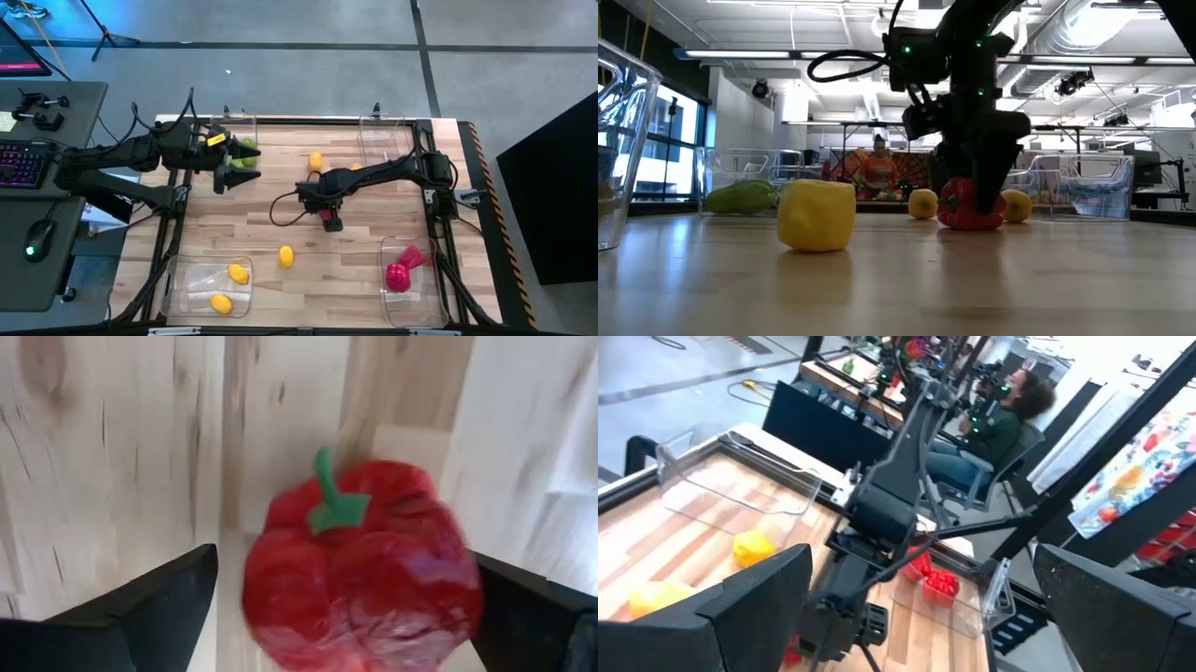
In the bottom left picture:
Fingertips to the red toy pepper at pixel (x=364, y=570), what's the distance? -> About 3.5 centimetres from the red toy pepper at pixel (x=364, y=570).
